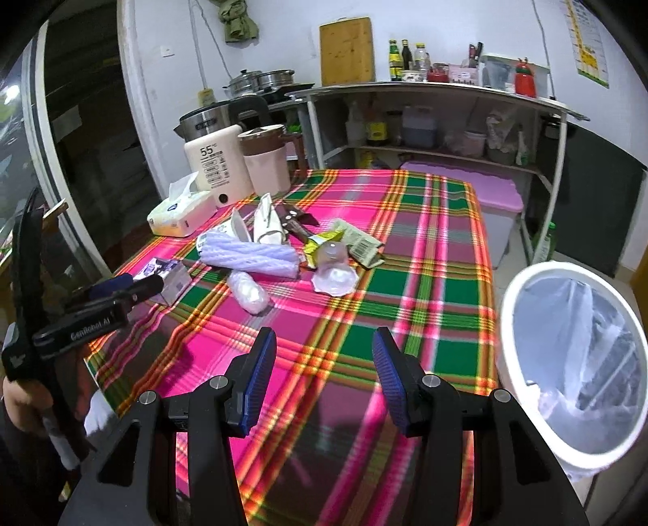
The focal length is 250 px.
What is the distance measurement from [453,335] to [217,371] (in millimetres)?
203

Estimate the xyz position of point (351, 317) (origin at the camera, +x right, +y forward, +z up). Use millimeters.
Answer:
(26, 219, -40)

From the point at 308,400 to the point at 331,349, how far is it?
47mm

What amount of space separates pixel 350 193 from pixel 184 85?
1.323 metres

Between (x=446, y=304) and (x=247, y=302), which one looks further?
(x=247, y=302)

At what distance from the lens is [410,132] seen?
988mm

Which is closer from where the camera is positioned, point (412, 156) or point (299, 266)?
point (299, 266)

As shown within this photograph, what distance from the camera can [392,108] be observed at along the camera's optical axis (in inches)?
39.44

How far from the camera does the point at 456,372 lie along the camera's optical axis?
0.157 m

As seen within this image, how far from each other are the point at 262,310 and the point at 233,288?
0.148 feet

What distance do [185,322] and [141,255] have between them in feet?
0.878

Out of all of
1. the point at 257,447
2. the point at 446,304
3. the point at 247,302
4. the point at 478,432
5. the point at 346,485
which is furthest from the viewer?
the point at 247,302

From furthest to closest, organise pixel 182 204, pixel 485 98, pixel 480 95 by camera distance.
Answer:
1. pixel 485 98
2. pixel 480 95
3. pixel 182 204

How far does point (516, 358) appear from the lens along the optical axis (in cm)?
14.1

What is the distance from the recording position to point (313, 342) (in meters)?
0.205

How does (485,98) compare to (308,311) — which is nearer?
(308,311)

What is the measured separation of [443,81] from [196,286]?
1116 mm

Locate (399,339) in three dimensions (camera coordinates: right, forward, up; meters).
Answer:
(0.064, 0.192, -0.055)

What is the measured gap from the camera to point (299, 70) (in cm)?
111.5

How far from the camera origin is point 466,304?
0.202 m

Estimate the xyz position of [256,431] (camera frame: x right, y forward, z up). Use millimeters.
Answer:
(-47, 148, -113)

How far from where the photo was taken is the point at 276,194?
0.463 m

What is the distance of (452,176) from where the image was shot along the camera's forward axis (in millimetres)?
891
